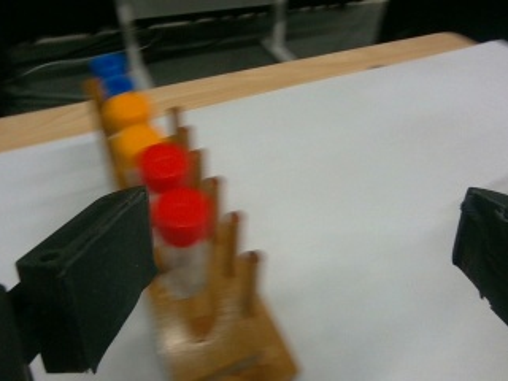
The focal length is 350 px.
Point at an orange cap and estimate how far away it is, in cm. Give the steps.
Location: (124, 111)
Endpoints: (104, 117), (148, 104)
Span in the image = √((148 − 104)² + (117 − 104)²) = 46 px
Actual span ≈ 2.4 cm
Distance from the camera = focal length × actual span / span in the image = 350 × 2.4 / 46 = 18.3 cm
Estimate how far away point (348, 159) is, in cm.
35.5
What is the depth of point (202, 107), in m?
0.435
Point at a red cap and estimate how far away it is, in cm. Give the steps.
Location: (162, 159)
Endpoints: (142, 172), (187, 163)
Span in the image = √((187 − 142)² + (172 − 163)²) = 46 px
Actual span ≈ 1.8 cm
Distance from the camera = focal length × actual span / span in the image = 350 × 1.8 / 46 = 13.7 cm
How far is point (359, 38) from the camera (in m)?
2.093
